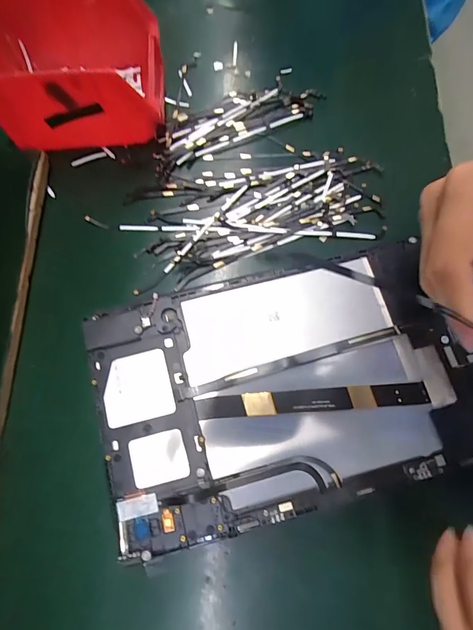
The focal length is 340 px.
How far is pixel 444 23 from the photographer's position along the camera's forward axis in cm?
70.1

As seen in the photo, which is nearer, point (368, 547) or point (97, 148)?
point (368, 547)

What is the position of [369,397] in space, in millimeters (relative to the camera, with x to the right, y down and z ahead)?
(81, 51, 209)

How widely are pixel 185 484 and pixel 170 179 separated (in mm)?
249

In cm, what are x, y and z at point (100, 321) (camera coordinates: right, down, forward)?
(-8.8, 0.5, 22.1)

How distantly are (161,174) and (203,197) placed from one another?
0.141 feet

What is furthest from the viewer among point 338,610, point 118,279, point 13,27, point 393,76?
point 393,76

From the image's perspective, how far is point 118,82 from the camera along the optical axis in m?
0.27

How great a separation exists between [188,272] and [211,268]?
1.9 centimetres

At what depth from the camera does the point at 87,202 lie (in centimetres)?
30.5

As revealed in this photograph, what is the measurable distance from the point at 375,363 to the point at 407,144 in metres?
0.83

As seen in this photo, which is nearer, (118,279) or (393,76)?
(118,279)

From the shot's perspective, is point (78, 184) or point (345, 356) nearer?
point (345, 356)

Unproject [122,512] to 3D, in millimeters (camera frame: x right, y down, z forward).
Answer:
(-65, 112, 182)

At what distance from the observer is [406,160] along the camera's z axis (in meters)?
0.89

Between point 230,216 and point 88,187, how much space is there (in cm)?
13.0

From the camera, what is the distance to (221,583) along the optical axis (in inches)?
8.19

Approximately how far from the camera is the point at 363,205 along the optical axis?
0.30 meters

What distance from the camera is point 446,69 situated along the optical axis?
0.81 meters

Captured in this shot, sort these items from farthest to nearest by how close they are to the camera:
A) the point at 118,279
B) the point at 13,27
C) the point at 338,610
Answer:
the point at 13,27 > the point at 118,279 > the point at 338,610

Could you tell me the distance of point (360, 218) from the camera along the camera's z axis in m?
0.30

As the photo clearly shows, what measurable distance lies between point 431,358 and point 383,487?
8.5 centimetres

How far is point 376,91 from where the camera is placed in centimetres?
73.5
